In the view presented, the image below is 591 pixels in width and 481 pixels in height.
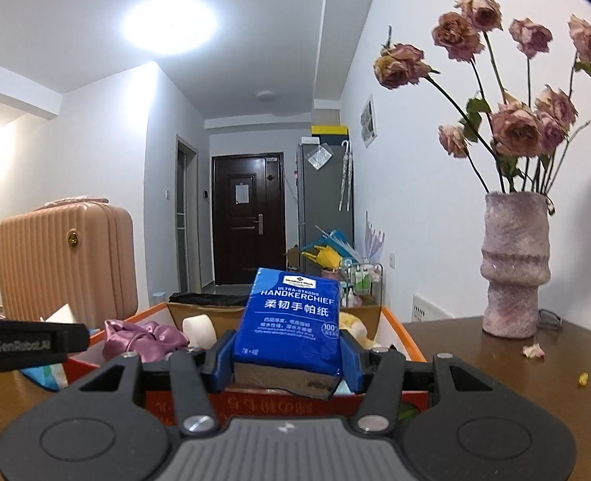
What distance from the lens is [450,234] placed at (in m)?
1.057

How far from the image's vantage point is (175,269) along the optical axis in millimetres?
3318

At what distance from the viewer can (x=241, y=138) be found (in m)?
4.671

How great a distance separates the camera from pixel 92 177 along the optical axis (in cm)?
246.2

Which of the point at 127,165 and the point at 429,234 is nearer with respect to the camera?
the point at 429,234

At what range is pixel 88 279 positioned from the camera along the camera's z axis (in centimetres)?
38.0

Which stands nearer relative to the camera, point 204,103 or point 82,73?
point 82,73

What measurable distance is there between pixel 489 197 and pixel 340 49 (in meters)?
2.607

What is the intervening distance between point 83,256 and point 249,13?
2503 mm

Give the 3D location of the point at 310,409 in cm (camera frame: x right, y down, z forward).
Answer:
(1.1, 11.1, 17.5)

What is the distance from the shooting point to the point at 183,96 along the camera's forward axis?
134.72 inches

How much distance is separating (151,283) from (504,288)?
2.858 m

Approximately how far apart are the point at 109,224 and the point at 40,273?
164 millimetres

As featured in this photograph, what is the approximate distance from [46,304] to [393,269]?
173.1 centimetres

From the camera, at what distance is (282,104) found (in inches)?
157.78

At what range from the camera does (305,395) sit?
0.127 m

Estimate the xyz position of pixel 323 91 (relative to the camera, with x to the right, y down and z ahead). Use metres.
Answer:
(0.347, -1.839, 3.328)

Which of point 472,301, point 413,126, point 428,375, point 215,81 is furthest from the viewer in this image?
point 215,81

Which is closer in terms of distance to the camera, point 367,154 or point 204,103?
point 367,154

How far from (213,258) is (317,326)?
4831 mm

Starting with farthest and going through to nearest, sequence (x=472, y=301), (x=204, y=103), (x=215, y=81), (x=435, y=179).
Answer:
1. (x=204, y=103)
2. (x=215, y=81)
3. (x=435, y=179)
4. (x=472, y=301)

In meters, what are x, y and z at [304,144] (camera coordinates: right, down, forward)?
(0.100, -1.000, 2.979)

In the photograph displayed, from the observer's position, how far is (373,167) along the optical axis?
215.0 cm
